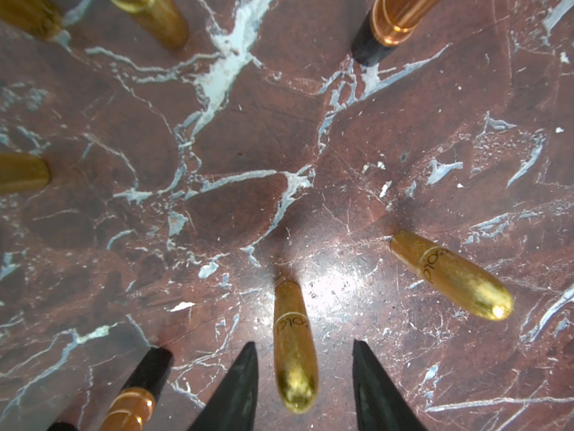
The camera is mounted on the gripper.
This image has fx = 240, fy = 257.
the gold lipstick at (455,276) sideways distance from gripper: right by 0.066 m
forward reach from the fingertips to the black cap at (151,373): 0.021 m
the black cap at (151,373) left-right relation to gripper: left
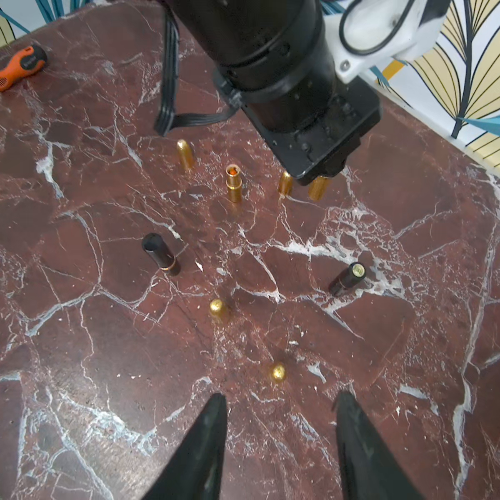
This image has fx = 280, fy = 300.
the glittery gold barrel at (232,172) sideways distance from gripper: left by 0.060 m
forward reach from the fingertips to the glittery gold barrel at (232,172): 0.280 m
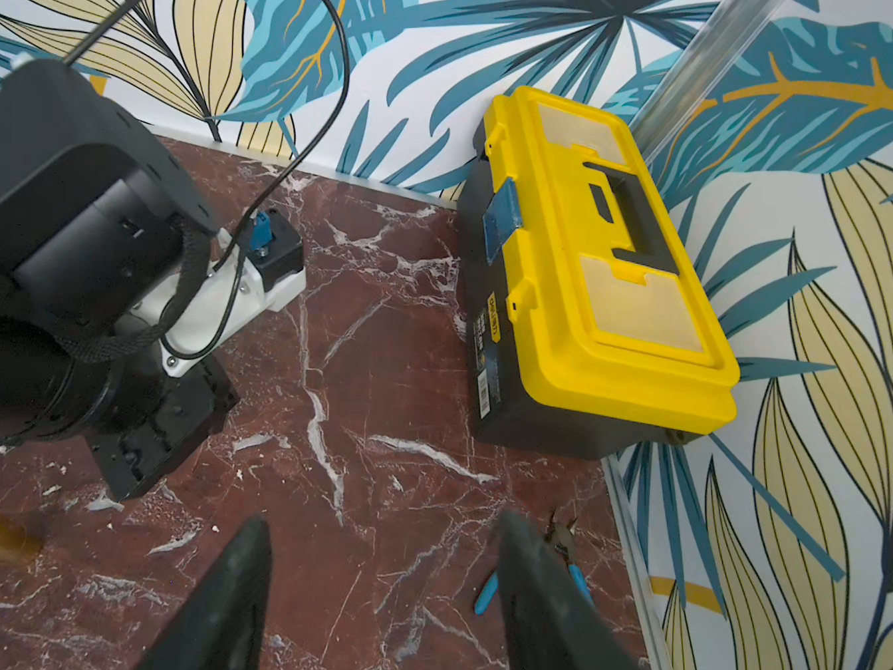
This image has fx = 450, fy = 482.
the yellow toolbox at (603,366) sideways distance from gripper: right by 0.156 m
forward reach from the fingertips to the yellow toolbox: 0.200 m
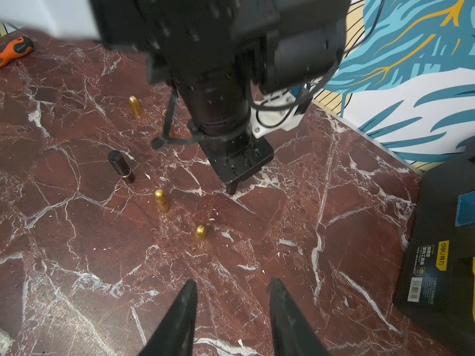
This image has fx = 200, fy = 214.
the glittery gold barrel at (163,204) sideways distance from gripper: left by 0.114 m
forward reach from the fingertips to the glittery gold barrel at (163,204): 0.207 m
